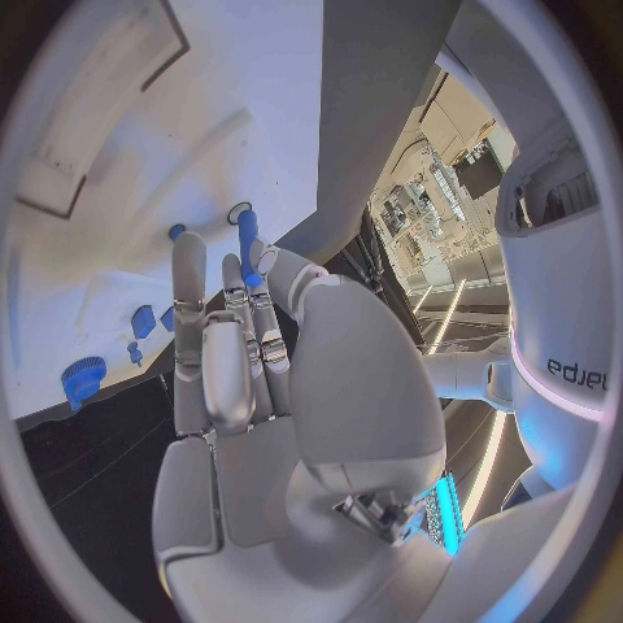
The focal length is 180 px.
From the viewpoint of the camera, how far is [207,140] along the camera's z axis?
0.212 ft

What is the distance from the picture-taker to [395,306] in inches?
53.95

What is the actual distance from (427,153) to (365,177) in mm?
2490

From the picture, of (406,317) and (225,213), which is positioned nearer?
(225,213)

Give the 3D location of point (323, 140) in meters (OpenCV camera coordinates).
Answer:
(0.015, -0.116, 0.122)

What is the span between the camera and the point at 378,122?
13.4 centimetres

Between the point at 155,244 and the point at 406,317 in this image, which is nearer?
the point at 155,244

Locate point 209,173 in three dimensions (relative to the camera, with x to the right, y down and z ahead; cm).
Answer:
(-5.6, -6.5, 8.1)

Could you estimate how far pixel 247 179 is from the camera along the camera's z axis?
108 millimetres

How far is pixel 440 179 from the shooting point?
1821 millimetres

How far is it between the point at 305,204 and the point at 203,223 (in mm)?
126

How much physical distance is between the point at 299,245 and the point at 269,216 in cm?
14.7

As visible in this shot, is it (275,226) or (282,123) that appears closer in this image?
(282,123)

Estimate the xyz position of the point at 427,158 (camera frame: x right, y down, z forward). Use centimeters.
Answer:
(164.9, -164.7, 168.3)

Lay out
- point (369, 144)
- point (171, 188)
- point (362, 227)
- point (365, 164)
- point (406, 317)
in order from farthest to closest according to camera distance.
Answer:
1. point (406, 317)
2. point (362, 227)
3. point (365, 164)
4. point (369, 144)
5. point (171, 188)

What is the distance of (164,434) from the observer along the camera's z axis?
565 mm

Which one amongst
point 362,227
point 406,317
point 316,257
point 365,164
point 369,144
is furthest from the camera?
point 406,317

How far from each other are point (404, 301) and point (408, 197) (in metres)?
2.437

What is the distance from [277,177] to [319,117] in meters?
0.051

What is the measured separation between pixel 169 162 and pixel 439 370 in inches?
19.69

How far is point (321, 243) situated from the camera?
1.281 ft

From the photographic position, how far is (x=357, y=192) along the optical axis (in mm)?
269

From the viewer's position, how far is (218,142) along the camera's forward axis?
7.1cm
